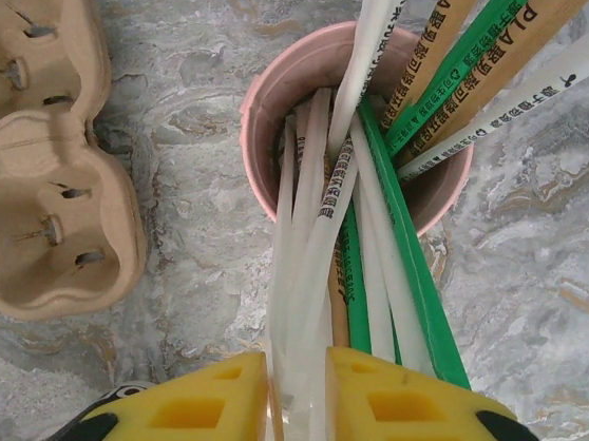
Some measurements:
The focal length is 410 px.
Give me the depth of the spot at pixel x=246, y=340. No need to be exact.
Answer: ~298 millimeters
How far does the camera sit from the pink cup at x=270, y=118? No need to be exact.
Answer: ~202 millimeters
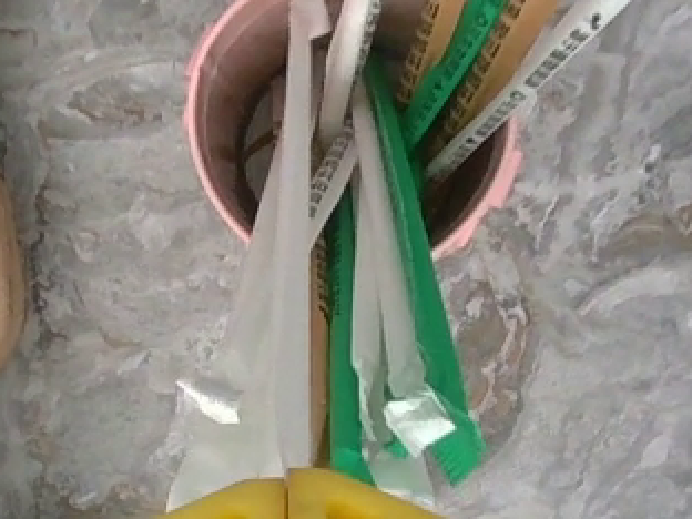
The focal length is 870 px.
Give me the depth of the spot at pixel x=14, y=271. No need to be exact.
Answer: ~314 millimeters
How far does the camera sit from the spot at pixel x=98, y=369? No need to be exact.
Answer: ~359 millimeters
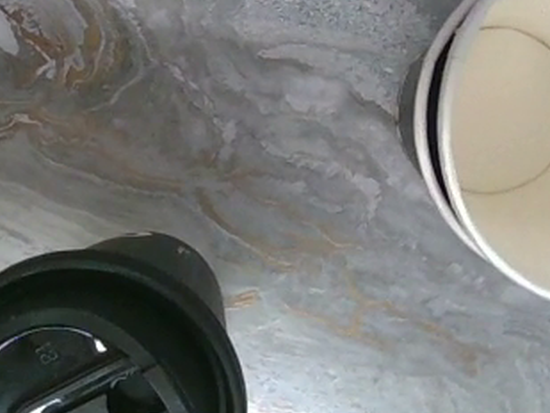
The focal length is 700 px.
Give me the depth of the spot at pixel x=331, y=307. No need to be exact.
Answer: ~297 millimeters
How far does the camera sit from the spot at pixel x=223, y=139? No need to be exact.
Answer: ~286 millimeters
